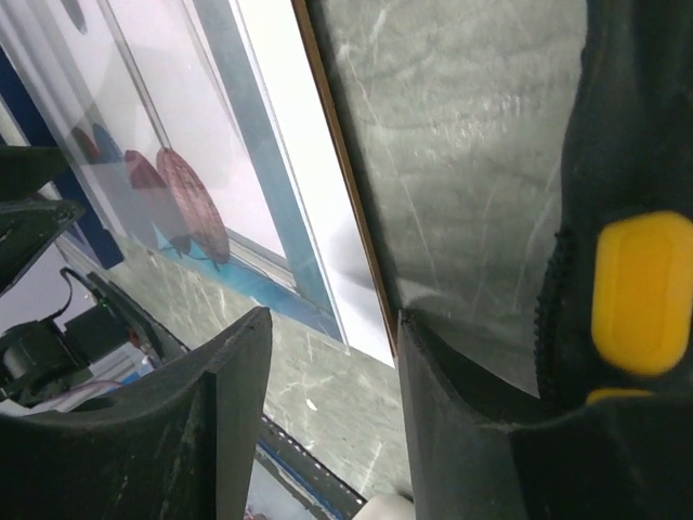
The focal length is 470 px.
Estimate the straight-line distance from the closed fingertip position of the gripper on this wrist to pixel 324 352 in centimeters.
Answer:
7.1

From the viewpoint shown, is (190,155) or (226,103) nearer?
(226,103)

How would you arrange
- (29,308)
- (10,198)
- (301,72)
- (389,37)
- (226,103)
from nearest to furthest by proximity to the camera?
(389,37) → (301,72) → (226,103) → (10,198) → (29,308)

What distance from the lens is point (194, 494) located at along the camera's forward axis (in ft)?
0.250

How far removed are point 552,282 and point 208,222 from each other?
177 millimetres

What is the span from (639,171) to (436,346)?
60 mm

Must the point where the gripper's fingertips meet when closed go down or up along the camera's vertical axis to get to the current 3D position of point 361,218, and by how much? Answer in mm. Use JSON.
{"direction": "up", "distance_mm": 30}

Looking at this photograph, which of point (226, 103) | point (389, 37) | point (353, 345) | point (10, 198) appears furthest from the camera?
point (10, 198)

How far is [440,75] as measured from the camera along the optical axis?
3.77 inches

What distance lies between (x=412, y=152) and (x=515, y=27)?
3.8 centimetres

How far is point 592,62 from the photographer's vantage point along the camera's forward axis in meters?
0.059

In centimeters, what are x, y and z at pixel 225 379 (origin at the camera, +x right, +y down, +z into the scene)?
(-2.4, 2.4, 9.3)

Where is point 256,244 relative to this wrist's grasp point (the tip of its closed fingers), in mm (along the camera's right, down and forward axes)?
(-33, -24, 45)

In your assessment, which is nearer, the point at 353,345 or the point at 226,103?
the point at 226,103

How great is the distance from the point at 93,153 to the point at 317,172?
0.232 m

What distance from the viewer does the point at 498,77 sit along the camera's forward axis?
8.7cm

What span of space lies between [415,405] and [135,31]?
16.4 cm

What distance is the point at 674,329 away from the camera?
6.1 cm

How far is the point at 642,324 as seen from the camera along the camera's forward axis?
63 mm

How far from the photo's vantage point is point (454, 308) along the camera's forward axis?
132 mm

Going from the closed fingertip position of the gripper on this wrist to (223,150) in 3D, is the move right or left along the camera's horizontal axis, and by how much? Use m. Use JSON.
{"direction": "left", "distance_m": 0.041}

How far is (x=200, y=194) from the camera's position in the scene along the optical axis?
210 mm

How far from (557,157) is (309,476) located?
338mm

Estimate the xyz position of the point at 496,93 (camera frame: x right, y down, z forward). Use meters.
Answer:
(0.029, -0.032, 0.089)

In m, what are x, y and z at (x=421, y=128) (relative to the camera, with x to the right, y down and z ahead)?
(0.017, -0.030, 0.107)

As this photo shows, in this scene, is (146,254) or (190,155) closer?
(190,155)

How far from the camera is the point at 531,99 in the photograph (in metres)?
0.085
